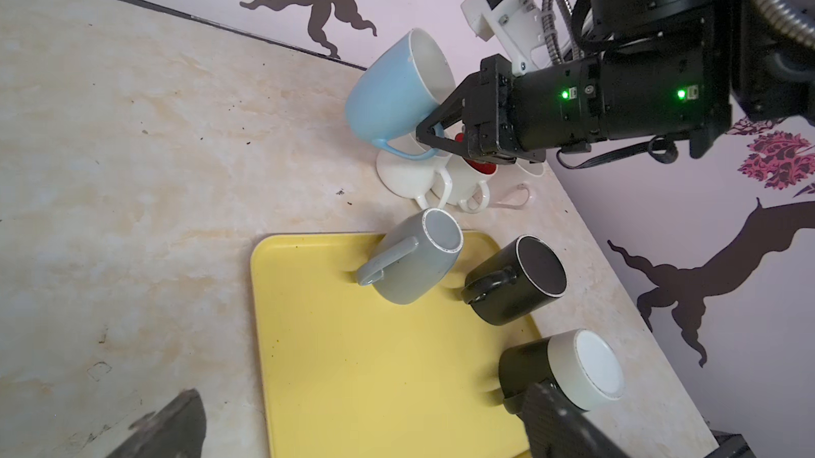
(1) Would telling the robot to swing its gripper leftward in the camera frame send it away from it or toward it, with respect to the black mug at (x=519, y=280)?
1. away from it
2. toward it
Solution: 1. away from it
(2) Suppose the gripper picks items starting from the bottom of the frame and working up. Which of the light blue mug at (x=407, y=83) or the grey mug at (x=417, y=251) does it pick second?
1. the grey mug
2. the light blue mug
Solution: 2. the light blue mug
